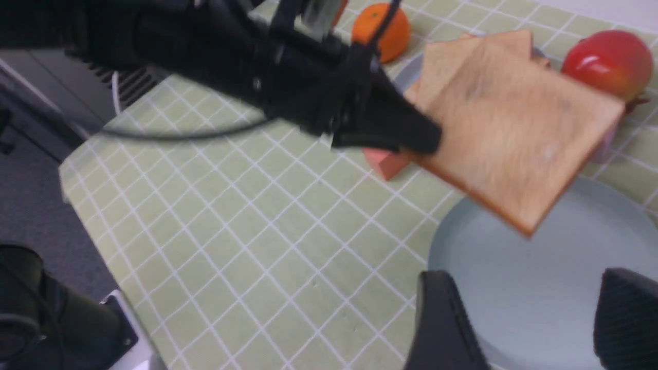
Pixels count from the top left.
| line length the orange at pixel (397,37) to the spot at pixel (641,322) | 560 millimetres |
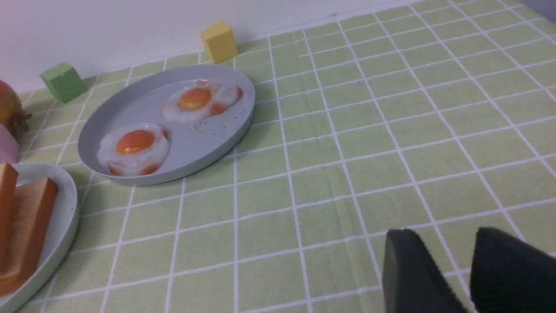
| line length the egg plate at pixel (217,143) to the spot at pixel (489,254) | 310 millimetres |
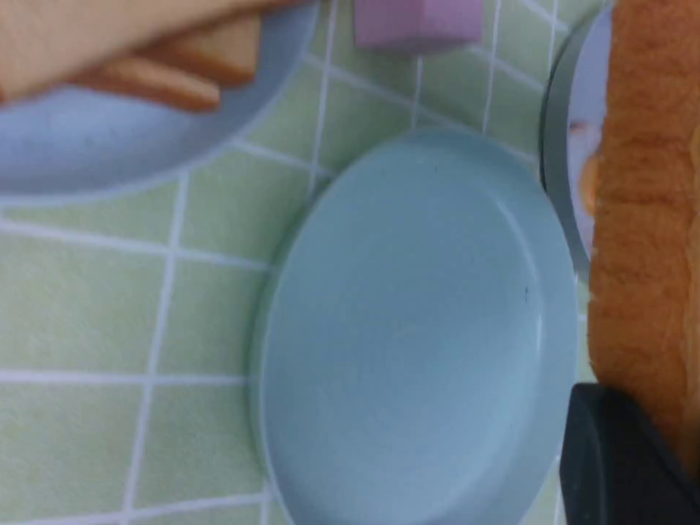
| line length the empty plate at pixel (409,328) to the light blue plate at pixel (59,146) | 143 millimetres |
